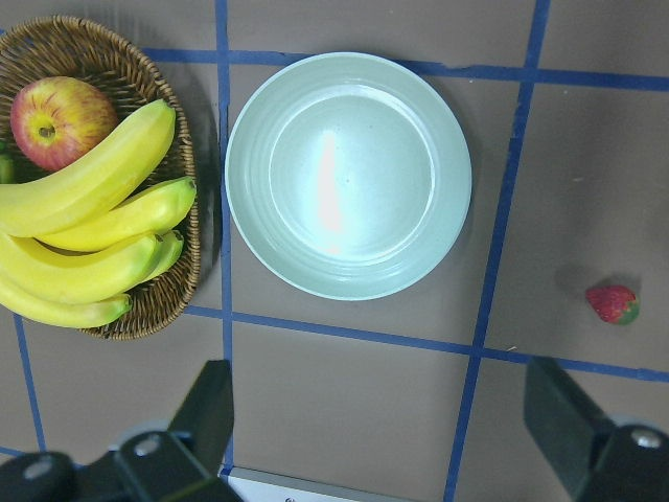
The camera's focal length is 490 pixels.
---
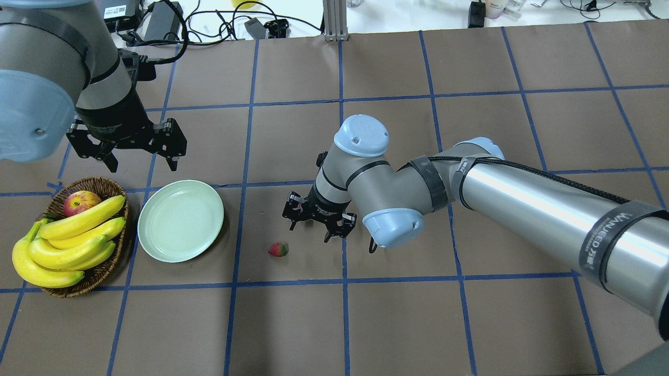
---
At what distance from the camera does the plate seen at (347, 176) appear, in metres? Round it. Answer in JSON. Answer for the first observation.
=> {"answer_m": 0.40}
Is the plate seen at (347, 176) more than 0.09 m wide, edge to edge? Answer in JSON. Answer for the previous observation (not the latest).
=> {"answer": true}
